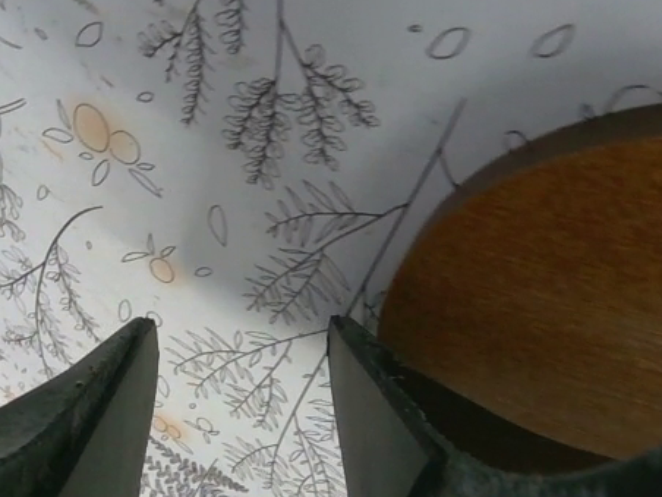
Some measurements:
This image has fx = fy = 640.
I want to know the distance between the gripper fingertips and the lone dark coaster located at [646, 277].
Answer: 8.3 centimetres
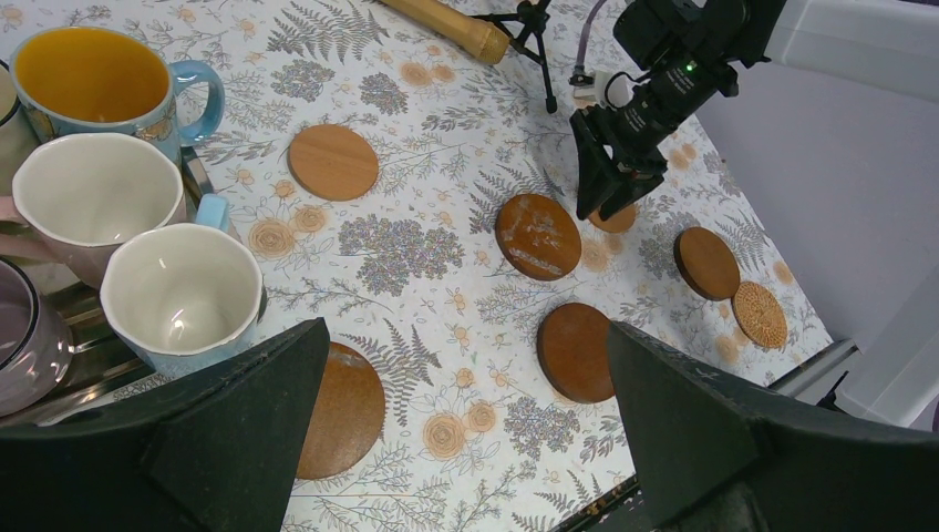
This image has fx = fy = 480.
I want to know the distance between the gripper fingertips and the cups.
Answer: 25.9 centimetres
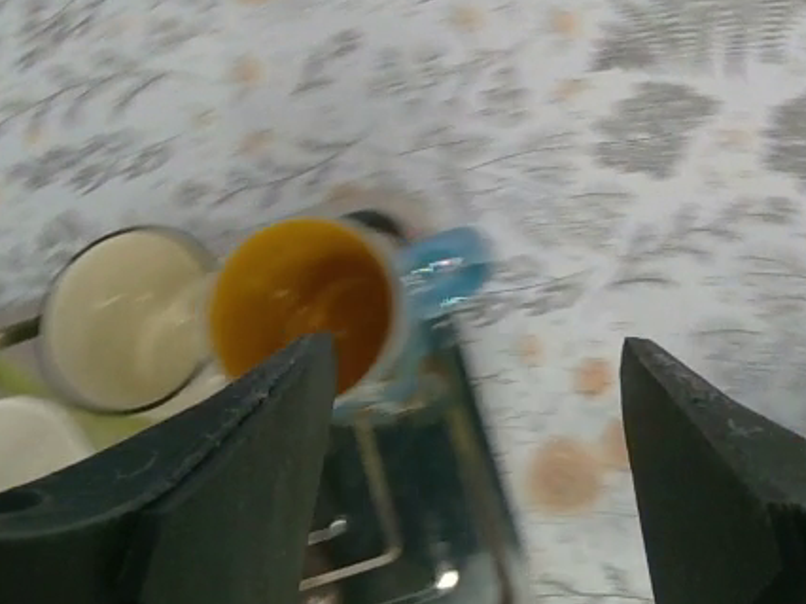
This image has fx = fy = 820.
I want to know the distance between the gripper fingertips and the cream cup located at [125, 320].
Answer: 32.2 centimetres
